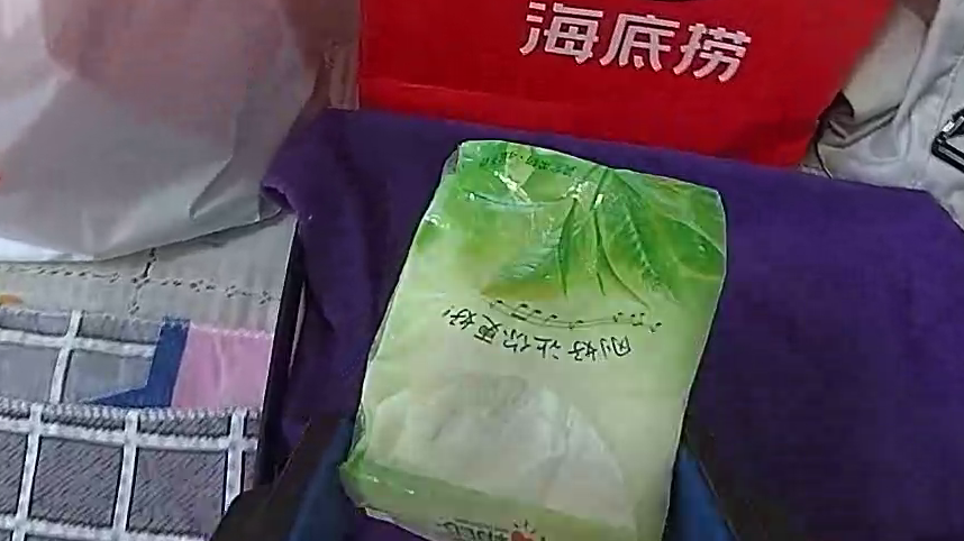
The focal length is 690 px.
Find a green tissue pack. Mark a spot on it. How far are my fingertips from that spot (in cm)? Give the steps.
Where the fingertips would meet: pixel (505, 433), depth ≈ 13.1 cm
Green tissue pack: pixel (546, 327), depth ≈ 11.3 cm
Ahead = object depth − fingertip depth = 11.3 − 13.1 = -1.8 cm
Right of the fingertips ≈ 0.7 cm
Down from the fingertips ≈ -2.3 cm
Total distance = √(ahead² + right² + down²) = √((-1.8)² + 0.7² + (-2.3)²) = 3.0 cm
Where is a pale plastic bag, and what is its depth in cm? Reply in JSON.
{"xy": [27, 43], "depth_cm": 14.6}
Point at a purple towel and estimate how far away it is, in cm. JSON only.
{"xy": [852, 377], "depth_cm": 29.6}
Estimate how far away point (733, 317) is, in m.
0.304
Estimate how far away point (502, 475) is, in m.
0.100
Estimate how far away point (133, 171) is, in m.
0.223
